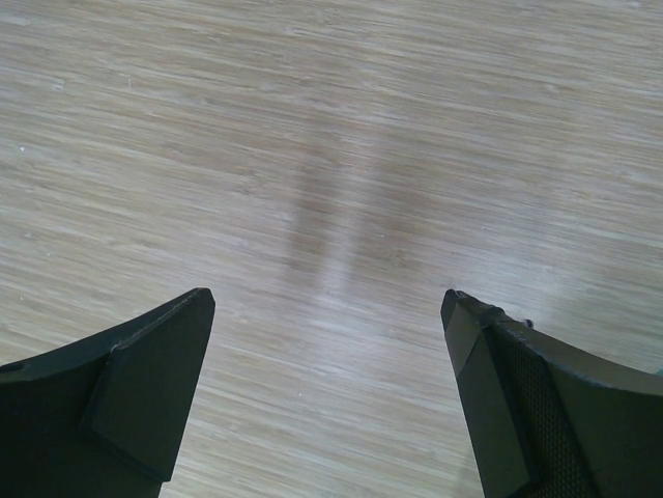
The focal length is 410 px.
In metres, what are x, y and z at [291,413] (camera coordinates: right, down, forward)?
(-0.028, 0.113, 0.277)

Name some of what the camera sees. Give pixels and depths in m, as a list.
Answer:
- wooden table (332,135): 0.251 m

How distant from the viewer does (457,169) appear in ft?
0.79

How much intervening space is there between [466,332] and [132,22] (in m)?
0.28

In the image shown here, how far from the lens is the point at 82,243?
287mm

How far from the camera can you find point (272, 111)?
0.26 m

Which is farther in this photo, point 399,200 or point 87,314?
point 87,314

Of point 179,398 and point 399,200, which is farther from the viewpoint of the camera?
point 399,200

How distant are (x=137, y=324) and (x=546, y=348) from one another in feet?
0.33

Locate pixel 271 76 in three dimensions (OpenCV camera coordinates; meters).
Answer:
(-0.038, -0.107, 0.252)

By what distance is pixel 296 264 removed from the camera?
0.26 m

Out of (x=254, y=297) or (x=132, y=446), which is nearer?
(x=132, y=446)

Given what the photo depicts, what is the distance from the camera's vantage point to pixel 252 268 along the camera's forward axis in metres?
0.27

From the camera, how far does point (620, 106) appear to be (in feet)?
0.74

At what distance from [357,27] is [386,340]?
0.19 metres

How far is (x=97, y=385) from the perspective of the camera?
0.08m

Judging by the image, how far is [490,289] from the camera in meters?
0.25

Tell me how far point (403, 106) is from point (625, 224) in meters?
0.14
